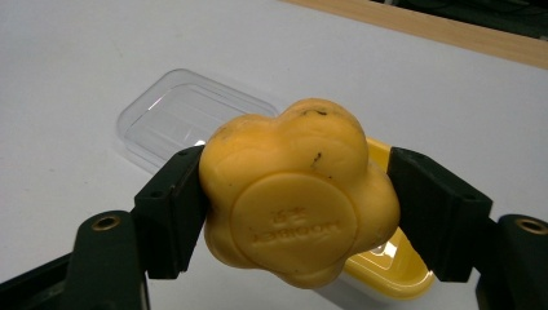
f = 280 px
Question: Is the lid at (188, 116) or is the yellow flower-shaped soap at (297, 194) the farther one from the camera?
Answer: the lid

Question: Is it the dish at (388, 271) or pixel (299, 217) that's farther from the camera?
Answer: the dish at (388, 271)

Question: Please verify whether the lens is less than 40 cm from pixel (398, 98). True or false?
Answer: true

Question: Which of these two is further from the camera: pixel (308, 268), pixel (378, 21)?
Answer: pixel (378, 21)

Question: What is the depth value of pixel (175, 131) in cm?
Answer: 25.8 cm

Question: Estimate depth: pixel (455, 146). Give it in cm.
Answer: 24.1 cm

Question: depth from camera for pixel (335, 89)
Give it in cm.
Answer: 28.1 cm

